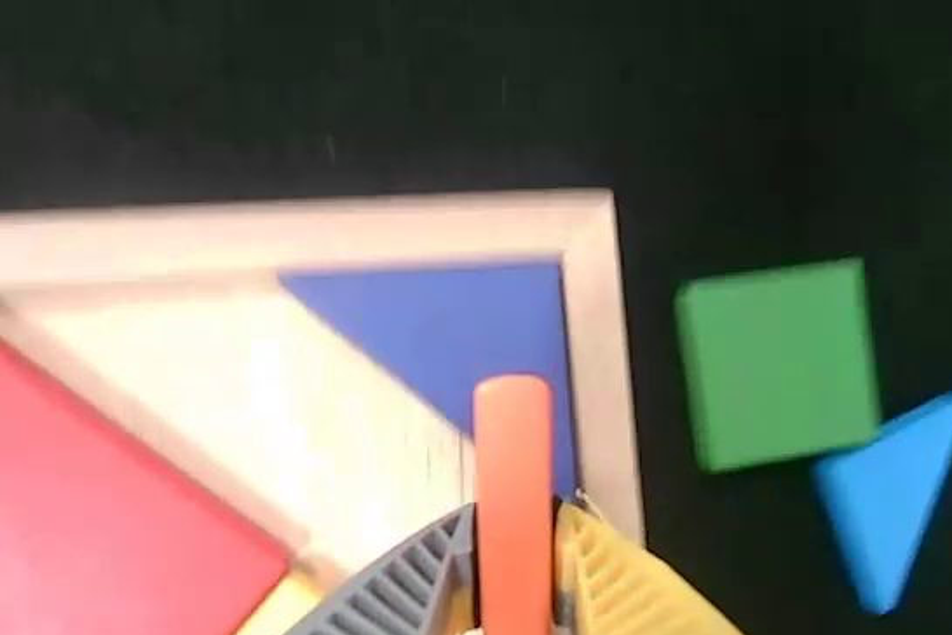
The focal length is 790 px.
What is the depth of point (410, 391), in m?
0.144
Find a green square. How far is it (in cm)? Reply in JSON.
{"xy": [780, 361], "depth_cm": 15.0}
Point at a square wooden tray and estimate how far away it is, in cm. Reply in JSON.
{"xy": [597, 349], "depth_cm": 14.9}
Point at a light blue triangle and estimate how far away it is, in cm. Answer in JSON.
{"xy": [893, 491], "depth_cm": 16.0}
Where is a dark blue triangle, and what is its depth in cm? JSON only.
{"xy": [445, 321], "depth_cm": 14.4}
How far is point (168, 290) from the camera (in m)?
0.136
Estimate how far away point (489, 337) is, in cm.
14.5
